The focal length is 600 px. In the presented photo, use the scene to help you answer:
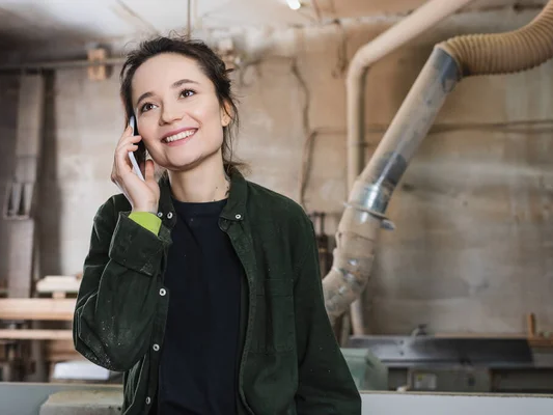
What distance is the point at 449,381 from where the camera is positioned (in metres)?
2.13

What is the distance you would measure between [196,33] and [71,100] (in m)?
0.58

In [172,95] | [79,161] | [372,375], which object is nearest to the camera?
[172,95]

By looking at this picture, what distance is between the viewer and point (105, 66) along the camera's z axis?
2.31 metres

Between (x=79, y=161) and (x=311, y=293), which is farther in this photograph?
(x=79, y=161)

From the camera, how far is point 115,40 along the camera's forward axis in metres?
2.29

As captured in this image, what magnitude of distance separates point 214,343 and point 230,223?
7.9 inches

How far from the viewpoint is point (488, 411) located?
1.68 m

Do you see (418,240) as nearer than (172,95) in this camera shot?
No

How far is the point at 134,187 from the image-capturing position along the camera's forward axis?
94 cm

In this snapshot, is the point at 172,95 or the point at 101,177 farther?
the point at 101,177

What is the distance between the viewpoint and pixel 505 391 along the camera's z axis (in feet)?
6.87

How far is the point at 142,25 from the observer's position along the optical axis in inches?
88.8

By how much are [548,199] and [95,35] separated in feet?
5.90

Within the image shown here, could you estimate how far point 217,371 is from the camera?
95cm

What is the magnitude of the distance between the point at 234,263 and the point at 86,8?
1639mm

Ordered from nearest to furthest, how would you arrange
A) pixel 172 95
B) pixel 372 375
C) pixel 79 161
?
pixel 172 95, pixel 372 375, pixel 79 161

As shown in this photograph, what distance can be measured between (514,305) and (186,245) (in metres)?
1.57

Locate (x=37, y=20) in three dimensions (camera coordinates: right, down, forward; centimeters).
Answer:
(-93, -73, 231)

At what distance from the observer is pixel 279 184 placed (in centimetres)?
222

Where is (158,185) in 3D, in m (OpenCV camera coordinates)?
(-0.20, -0.04, 1.02)

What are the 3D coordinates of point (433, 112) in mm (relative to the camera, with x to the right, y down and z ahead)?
(567, -343, 2158)

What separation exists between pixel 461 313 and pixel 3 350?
1706 mm
